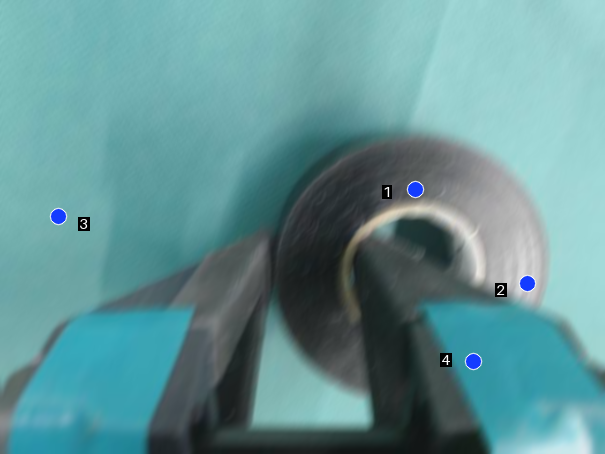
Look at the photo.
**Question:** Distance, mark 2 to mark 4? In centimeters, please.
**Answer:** 7.9 centimeters.

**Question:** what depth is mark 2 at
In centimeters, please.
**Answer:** 14.9 centimeters.

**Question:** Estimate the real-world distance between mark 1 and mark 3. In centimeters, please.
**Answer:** 9.3 centimeters.

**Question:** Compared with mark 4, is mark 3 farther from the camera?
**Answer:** Yes.

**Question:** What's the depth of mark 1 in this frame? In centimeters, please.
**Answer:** 14.4 centimeters.

